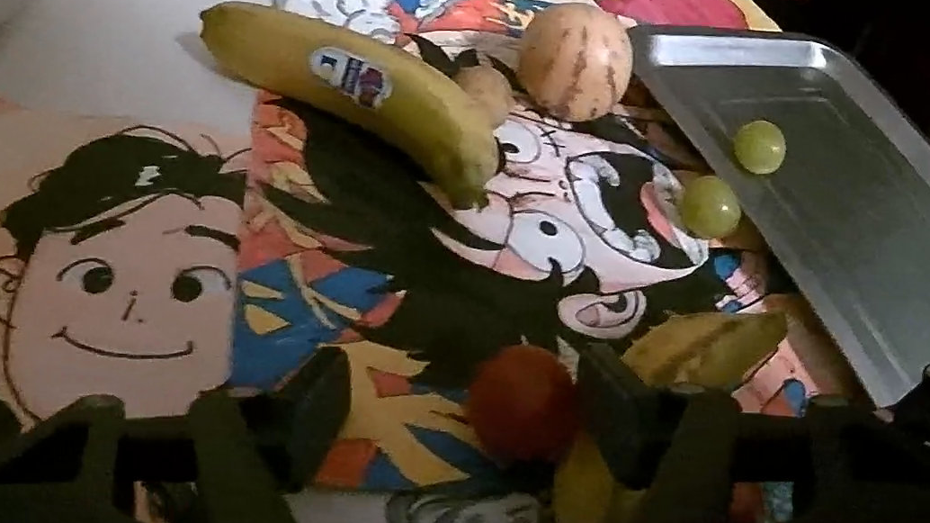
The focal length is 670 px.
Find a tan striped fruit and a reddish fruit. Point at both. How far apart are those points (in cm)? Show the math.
Tan striped fruit: at (574, 65), depth ≈ 27.3 cm
Reddish fruit: at (519, 394), depth ≈ 15.6 cm
Offset across the image ≈ 10.8 cm
Depth offset = 27.3 - 15.6 = 11.7 cm
Total distance = sqrt(offset across the image^2 + depth offset^2) = sqrt(10.8^2 + 11.7^2) = 15.9 cm
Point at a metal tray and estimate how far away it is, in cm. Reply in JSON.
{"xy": [889, 248], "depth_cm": 29.1}
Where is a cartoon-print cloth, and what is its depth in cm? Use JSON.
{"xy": [354, 256], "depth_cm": 20.8}
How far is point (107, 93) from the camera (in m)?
0.23
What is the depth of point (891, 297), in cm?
26.6
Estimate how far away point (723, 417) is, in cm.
9.0
